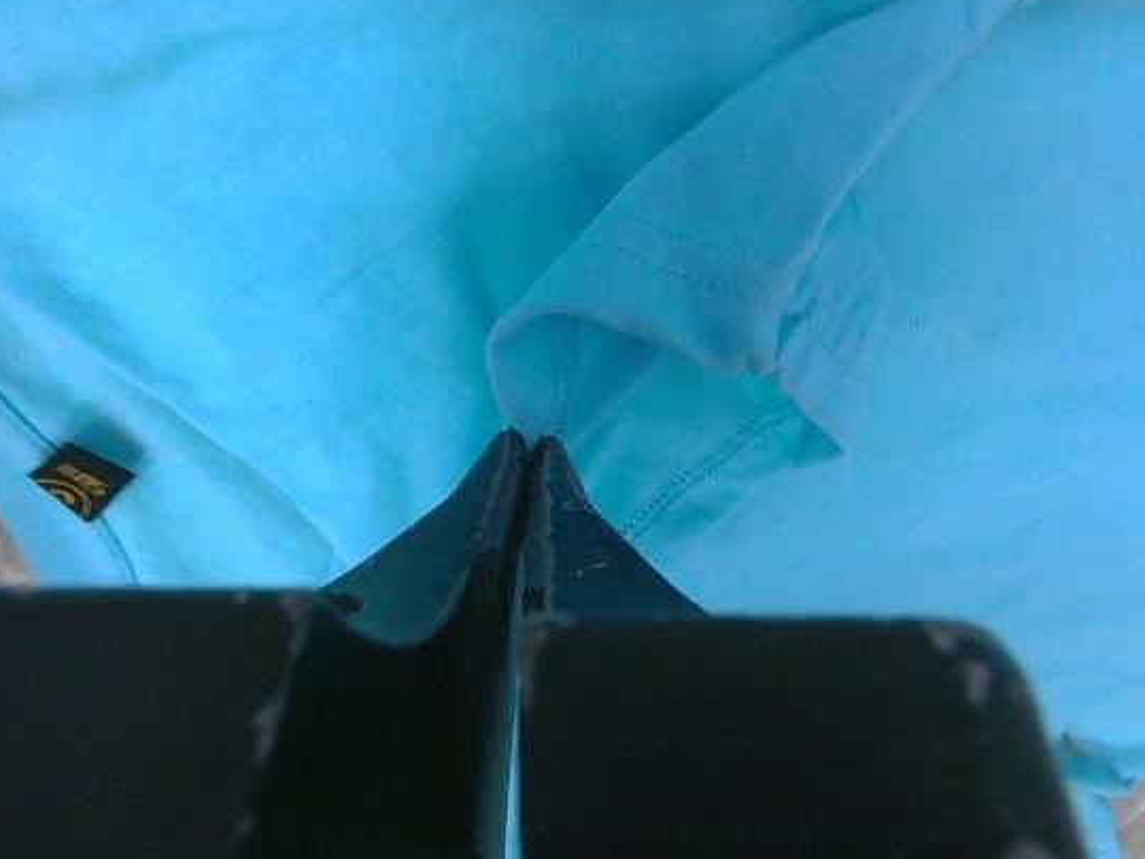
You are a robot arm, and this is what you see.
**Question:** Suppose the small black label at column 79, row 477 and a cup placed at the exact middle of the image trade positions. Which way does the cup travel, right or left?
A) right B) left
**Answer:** B

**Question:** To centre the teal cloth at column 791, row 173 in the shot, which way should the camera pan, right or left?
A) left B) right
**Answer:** B

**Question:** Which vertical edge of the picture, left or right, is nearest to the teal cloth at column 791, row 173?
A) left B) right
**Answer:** B

